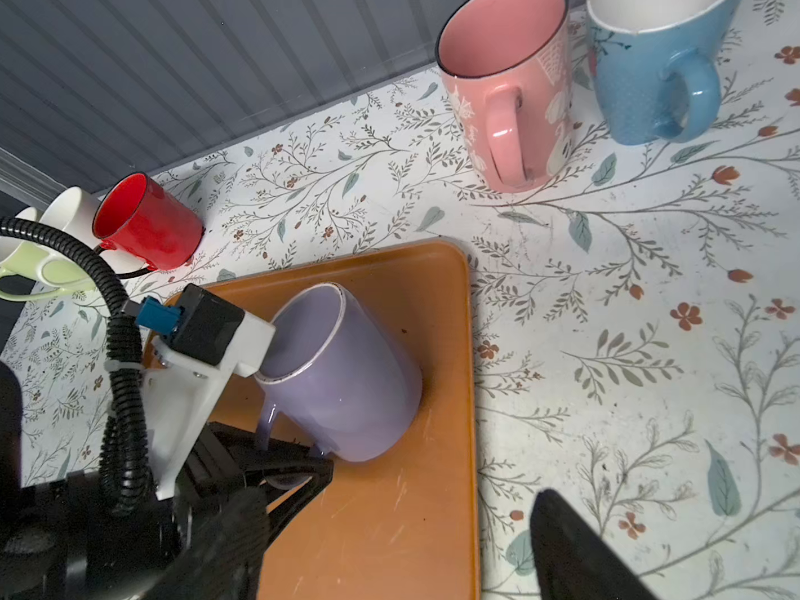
Does the red mug at pixel 146,225 fit in 2 in of space side to side? (yes/no)
Answer: No.
The orange tray at pixel 371,565 and the red mug at pixel 146,225: which is further from the camera? Answer in a sentence.
Answer: The red mug is further.
